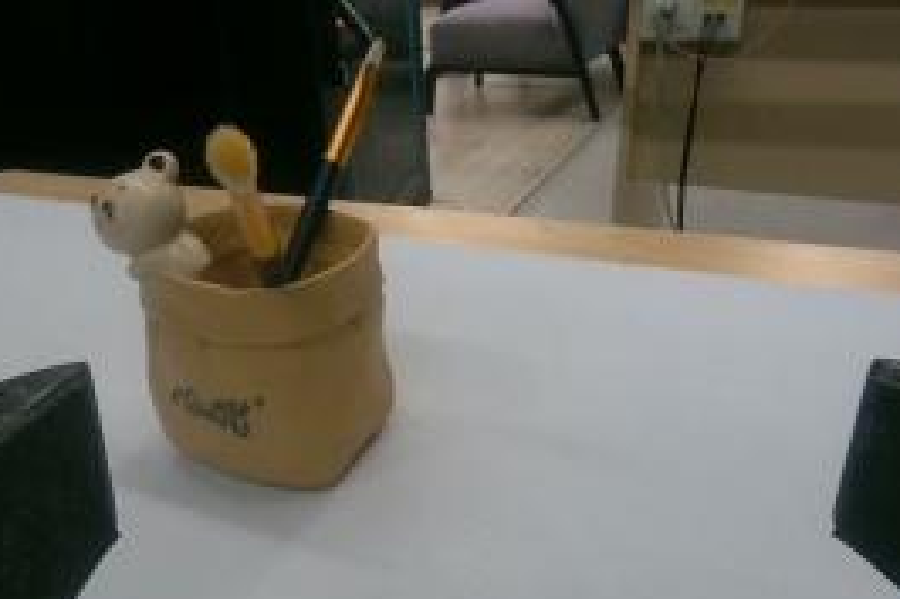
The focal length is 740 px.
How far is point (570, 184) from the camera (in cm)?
248.3
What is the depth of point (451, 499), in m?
0.24
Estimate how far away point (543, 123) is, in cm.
315.1
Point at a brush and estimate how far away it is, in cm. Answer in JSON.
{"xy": [306, 231], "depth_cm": 22.7}
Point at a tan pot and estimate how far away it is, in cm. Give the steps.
Location: (272, 373)
Edges: (150, 348), (384, 348)
Size in the image = 384 - 150 = 234 px
True size ≈ 7.7 cm
Distance from the camera = focal length * true size / size in the image = 740 * 7.7 / 234 = 24.4 cm
